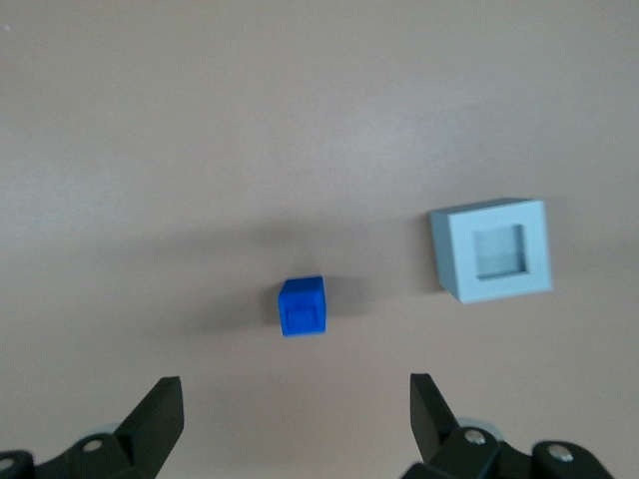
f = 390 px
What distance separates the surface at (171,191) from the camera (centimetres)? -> It's about 45.2 cm away.
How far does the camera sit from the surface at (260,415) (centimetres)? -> 49.2 cm or so.
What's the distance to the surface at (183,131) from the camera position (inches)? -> That's 17.4 in.
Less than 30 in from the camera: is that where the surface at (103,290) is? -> Yep
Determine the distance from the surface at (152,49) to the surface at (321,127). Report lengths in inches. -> My estimate is 8.2 in.
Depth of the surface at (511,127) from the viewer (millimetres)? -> The surface at (511,127) sits about 431 mm away.
